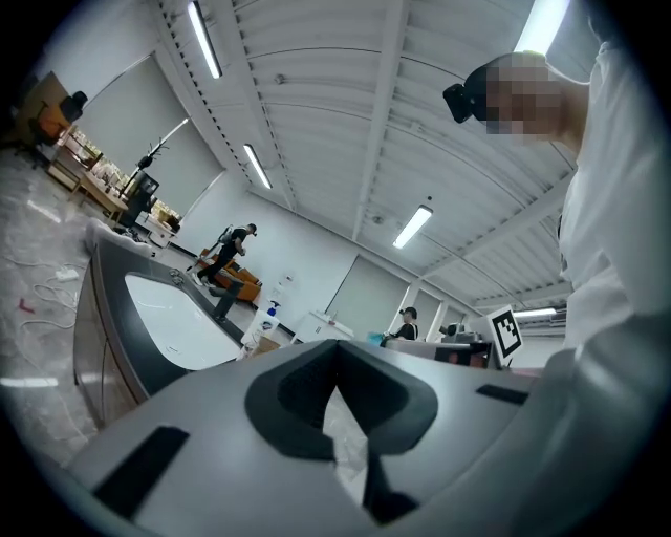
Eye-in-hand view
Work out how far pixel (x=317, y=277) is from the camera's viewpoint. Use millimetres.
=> That's 3910 millimetres.
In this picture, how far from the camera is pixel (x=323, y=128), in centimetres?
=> Pixel (x=323, y=128) sits about 176.5 centimetres away.
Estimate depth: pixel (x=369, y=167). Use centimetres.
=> Estimated at 180.0 centimetres.
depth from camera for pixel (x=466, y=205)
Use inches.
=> That's 64.6 inches.
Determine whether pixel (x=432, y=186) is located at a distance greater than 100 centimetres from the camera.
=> Yes.
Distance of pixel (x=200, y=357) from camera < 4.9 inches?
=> No.
